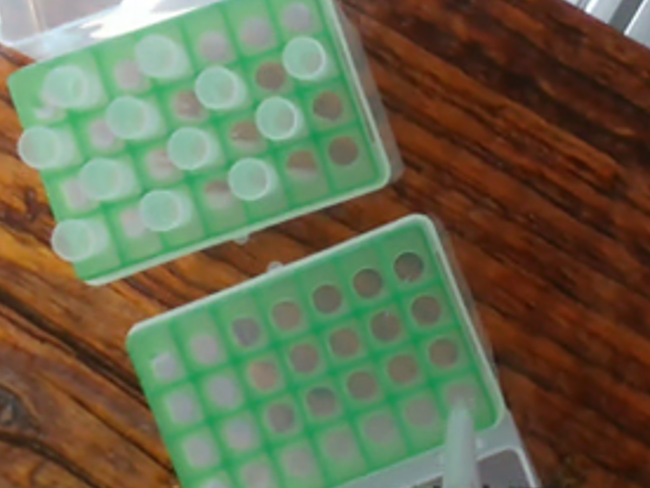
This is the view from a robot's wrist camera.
**Question:** Range to the surface at (x=52, y=300) in centimetres? Leave out the unit.
**Answer:** 56.2

**Question:** What depth does the camera see the surface at (x=370, y=390) at in centimetres? Leave out the unit.
**Answer:** 40.0

**Question:** camera to the surface at (x=140, y=114) distance pls
(Unit: centimetres) Leave out the unit.
**Answer:** 39.6

**Question:** How far does the surface at (x=118, y=361) lie from the point of view of this shot in centimetres? Leave out the unit.
**Answer:** 55.9

**Question:** What's the range from the camera to the surface at (x=505, y=215) in centimetres? Leave out the unit.
**Answer:** 52.4

